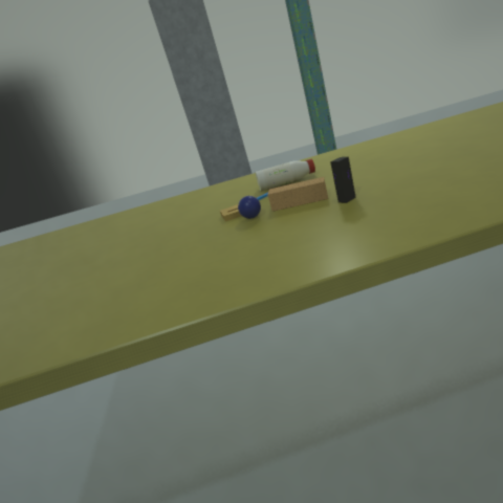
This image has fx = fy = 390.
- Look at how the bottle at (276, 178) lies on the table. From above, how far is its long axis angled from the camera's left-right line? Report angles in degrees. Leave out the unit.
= 7
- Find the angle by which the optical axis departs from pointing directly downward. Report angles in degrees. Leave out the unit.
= 68
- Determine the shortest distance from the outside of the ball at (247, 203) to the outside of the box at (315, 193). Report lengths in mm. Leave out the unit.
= 17
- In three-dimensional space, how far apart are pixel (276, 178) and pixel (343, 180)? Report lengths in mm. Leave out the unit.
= 236
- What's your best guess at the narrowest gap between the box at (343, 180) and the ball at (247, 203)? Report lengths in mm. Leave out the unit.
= 132
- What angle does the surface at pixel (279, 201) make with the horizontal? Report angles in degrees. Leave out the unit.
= 90
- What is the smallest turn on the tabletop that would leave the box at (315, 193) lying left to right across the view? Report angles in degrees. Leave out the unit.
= 7
